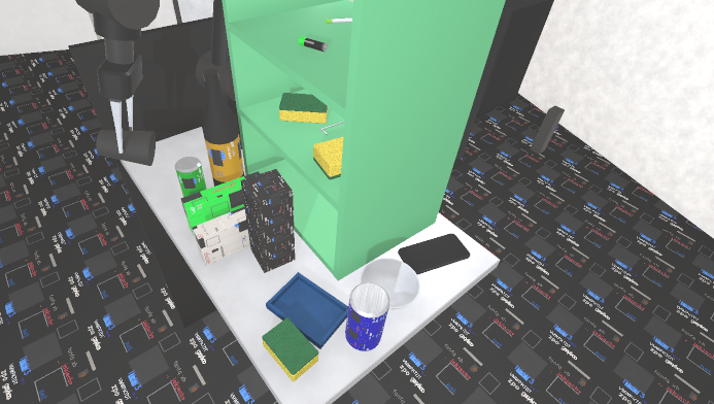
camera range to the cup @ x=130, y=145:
0.824 m
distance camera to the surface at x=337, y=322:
0.744 m
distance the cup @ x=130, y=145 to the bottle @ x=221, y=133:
0.186 m
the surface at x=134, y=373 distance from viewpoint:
1.523 m
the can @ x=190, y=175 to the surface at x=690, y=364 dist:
2.114 m
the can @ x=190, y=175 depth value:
0.839 m
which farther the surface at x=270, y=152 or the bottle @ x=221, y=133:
The surface at x=270, y=152
